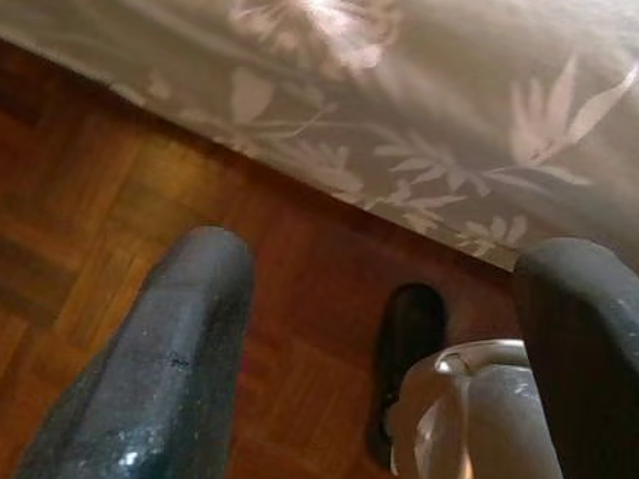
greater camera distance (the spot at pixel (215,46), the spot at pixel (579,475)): the spot at pixel (215,46)
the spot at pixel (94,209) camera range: 71.2 cm
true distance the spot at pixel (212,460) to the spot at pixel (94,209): 69.2 cm
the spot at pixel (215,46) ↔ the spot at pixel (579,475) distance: 32.3 cm
